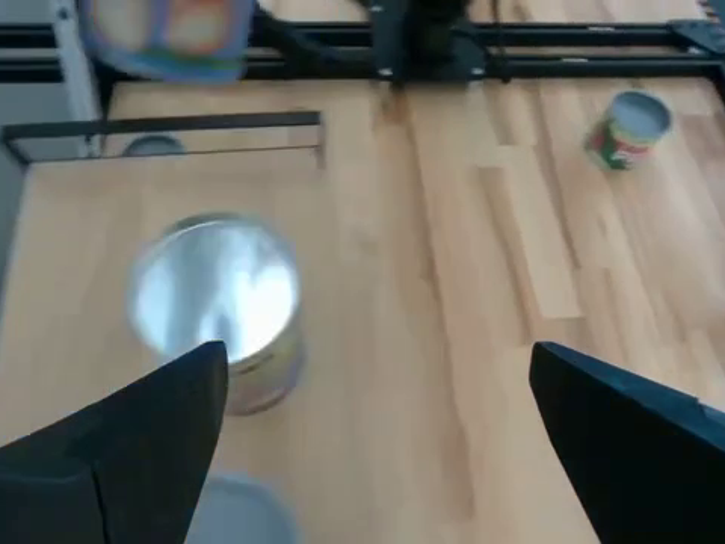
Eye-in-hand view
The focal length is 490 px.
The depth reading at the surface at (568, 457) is 9.5 cm.
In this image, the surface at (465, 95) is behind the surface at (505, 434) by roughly 16.6 cm.
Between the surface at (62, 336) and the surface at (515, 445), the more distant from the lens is the surface at (515, 445).
